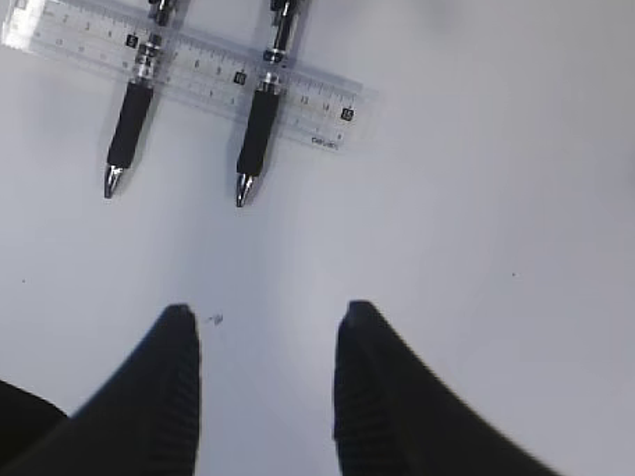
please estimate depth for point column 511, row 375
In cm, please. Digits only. 33.9
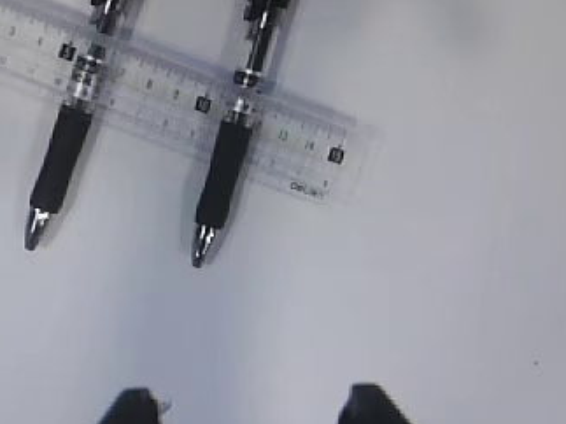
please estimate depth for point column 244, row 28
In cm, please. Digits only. 30.9
